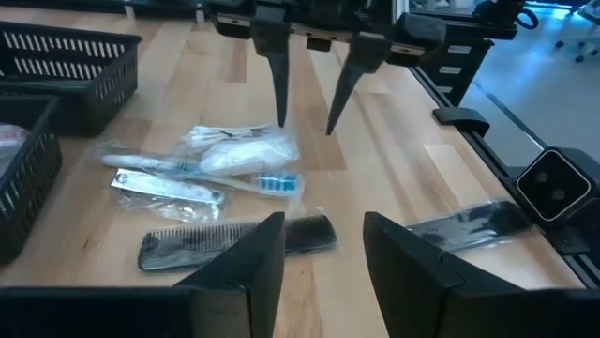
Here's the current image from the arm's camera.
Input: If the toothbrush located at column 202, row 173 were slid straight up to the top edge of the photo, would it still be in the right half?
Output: No
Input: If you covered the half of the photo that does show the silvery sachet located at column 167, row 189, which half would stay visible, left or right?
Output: Right
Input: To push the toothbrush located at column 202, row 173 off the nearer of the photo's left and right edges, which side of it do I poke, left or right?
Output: Right
